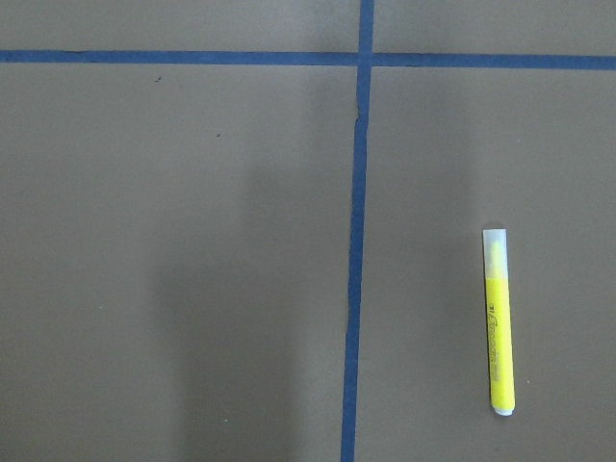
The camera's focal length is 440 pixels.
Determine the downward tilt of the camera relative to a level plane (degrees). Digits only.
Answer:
86
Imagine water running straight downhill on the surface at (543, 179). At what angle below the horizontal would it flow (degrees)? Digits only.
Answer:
0
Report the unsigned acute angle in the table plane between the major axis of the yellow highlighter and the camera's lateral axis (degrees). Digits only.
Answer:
87
